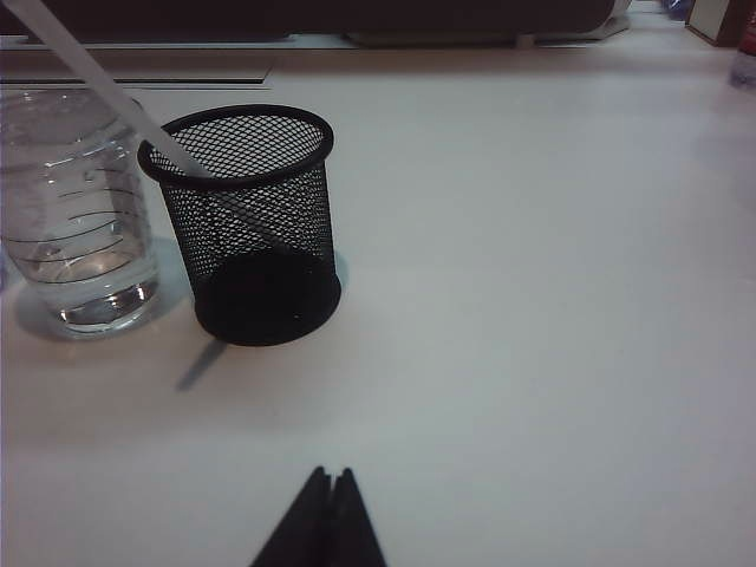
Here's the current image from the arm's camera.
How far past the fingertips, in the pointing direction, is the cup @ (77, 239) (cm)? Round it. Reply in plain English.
The cup @ (77, 239) lies ahead of the gripper tips, along the gripper axis, by 17 centimeters.
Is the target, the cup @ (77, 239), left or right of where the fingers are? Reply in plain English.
With respect to the fingers, the cup @ (77, 239) is located on the left.
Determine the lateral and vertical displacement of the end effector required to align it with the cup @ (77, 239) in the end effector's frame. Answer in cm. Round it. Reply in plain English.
To line the gripper up with the cup @ (77, 239) in its own frame, it should move 14 centimeters left and 4 centimeters down.
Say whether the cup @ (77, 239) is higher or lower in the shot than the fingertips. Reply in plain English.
The cup @ (77, 239) is higher in the shot.
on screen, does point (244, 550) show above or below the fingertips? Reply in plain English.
In the frame, point (244, 550) is below the fingertips.
